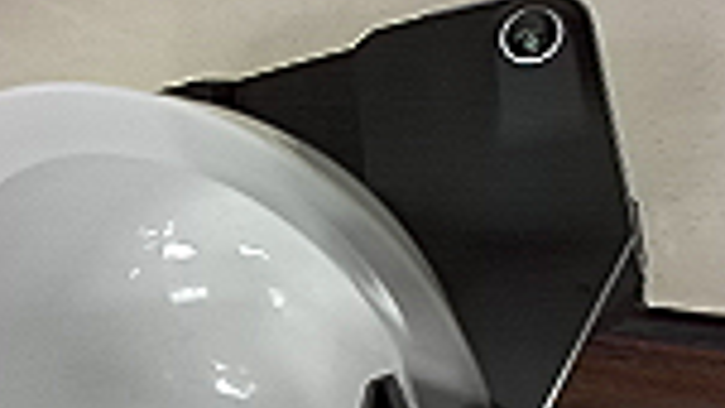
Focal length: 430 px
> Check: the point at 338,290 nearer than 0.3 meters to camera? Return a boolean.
True
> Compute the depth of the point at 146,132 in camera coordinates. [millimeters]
124 millimeters.
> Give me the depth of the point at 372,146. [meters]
0.437 meters.
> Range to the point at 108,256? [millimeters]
163 millimeters.
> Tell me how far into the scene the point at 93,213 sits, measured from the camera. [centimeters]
15.2 centimeters.
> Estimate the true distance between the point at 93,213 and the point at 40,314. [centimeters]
4.6 centimeters.
